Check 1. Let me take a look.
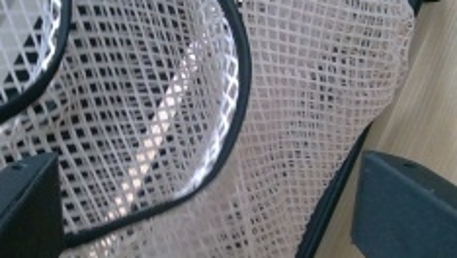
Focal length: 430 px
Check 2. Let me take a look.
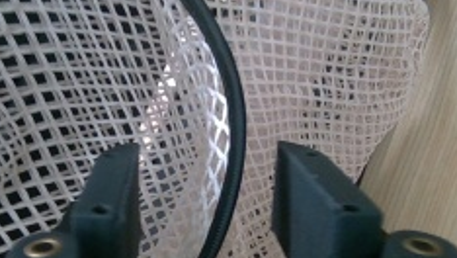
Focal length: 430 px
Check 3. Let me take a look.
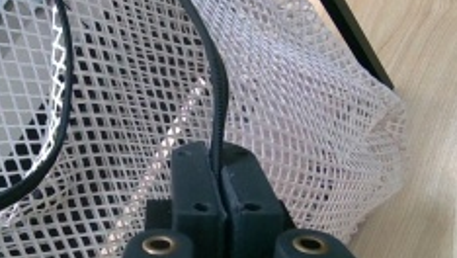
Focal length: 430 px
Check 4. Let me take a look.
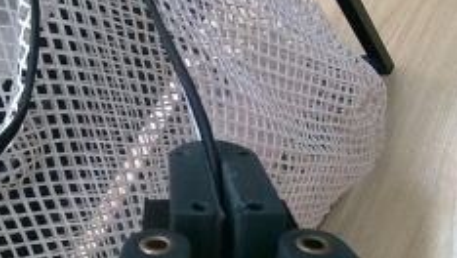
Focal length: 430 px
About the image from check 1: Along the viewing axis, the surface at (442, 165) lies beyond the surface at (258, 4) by 86 millimeters.
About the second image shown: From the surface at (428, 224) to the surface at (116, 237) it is 217 millimeters.
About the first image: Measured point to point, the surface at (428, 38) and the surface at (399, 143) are 80 millimeters apart.
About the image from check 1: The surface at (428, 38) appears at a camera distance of 319 millimeters.
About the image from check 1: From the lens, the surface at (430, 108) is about 296 millimeters away.
